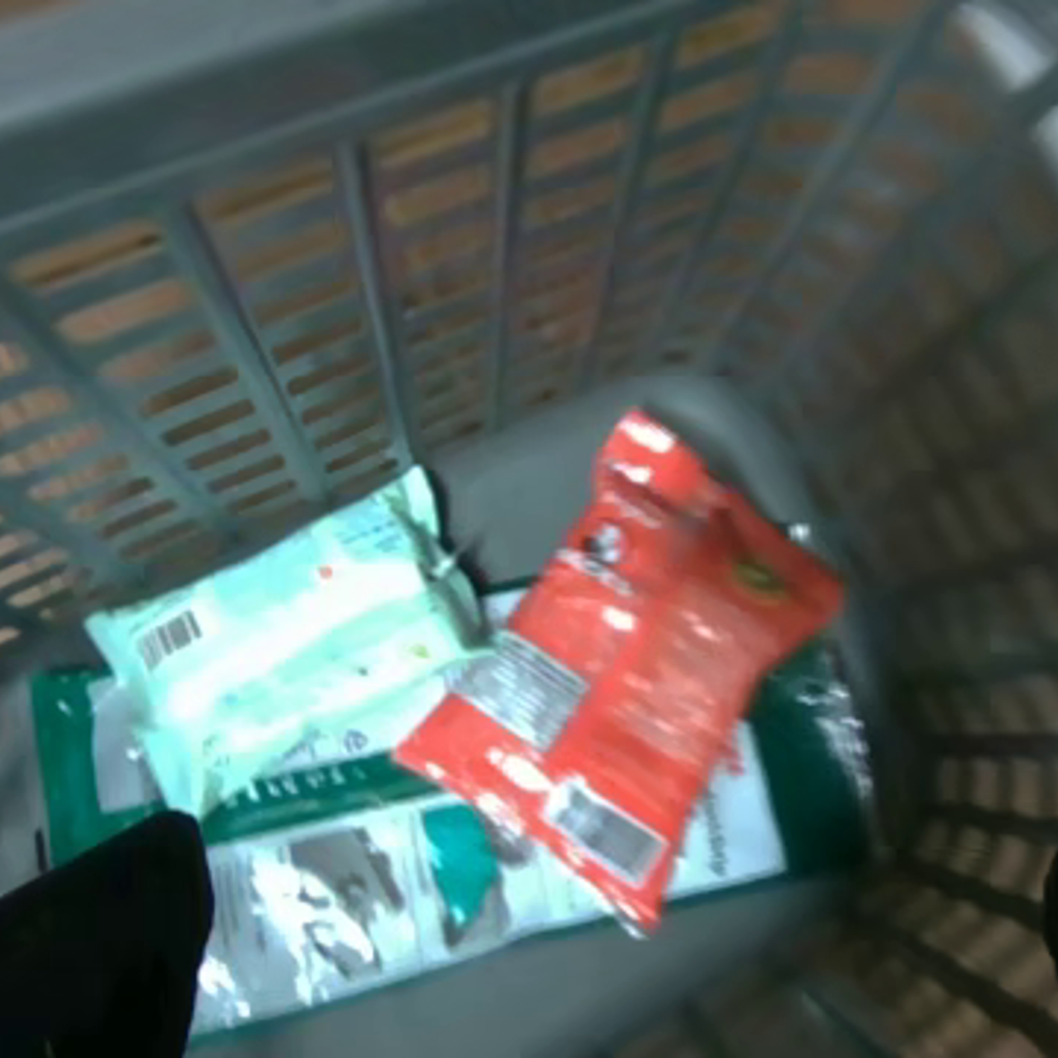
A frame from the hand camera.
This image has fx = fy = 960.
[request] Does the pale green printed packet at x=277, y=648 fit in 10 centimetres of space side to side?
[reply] yes
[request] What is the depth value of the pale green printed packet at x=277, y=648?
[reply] 33.6 centimetres
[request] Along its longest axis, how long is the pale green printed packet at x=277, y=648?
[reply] 12.5 centimetres
